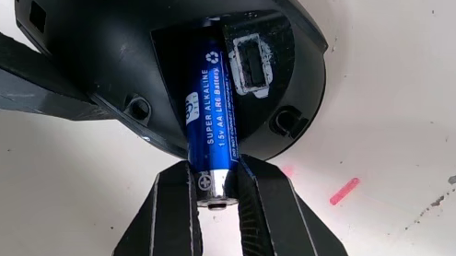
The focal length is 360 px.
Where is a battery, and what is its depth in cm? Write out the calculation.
Location: (211, 133)
Edges: (186, 120), (233, 116)
Size in pixels = √((233 - 186)² + (120 - 116)²) = 47 px
Real size ≈ 1.3 cm
Distance from the camera = focal length × real size / size in pixels = 360 × 1.3 / 47 = 10.0 cm
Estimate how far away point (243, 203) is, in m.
0.089
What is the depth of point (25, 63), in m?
0.097
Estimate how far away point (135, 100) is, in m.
0.099
